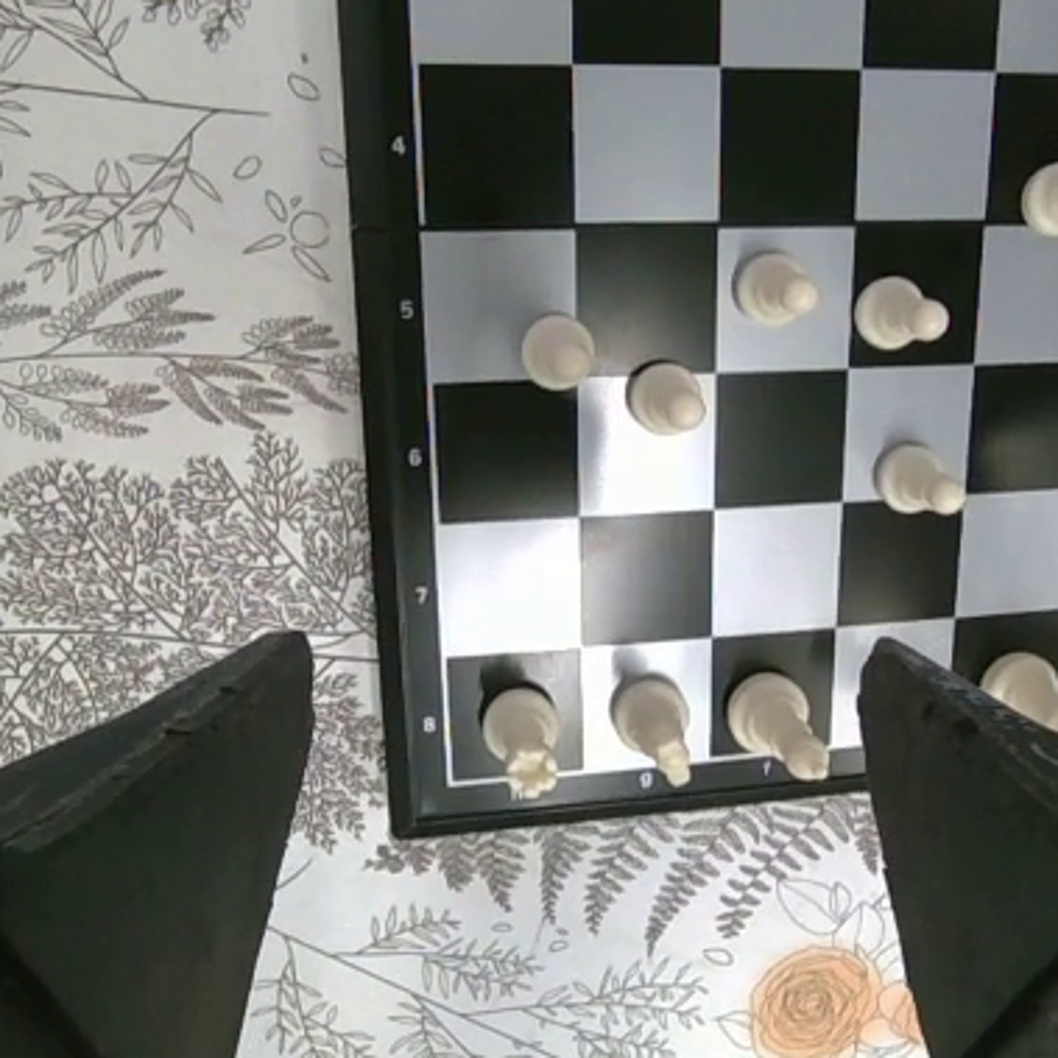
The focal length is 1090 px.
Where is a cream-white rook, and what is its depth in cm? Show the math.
Position in the image: (766, 707)
Edges: (746, 748), (809, 716)
Size in pixels = √((809 - 746)² + (748 - 716)²) = 71 px
Physical size ≈ 1.7 cm
Depth = focal length × physical size / size in pixels = 1090 × 1.7 / 71 = 26.1 cm
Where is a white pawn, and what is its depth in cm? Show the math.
Position in the image: (897, 316)
Edges: (901, 277), (901, 347)
Size in pixels = 347 - 277 = 70 px
Physical size ≈ 1.6 cm
Depth = focal length × physical size / size in pixels = 1090 × 1.6 / 70 = 24.9 cm
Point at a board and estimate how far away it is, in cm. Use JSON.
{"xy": [635, 76], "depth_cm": 22.7}
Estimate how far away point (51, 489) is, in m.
0.242
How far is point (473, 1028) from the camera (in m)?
0.297
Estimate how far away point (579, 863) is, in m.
0.290
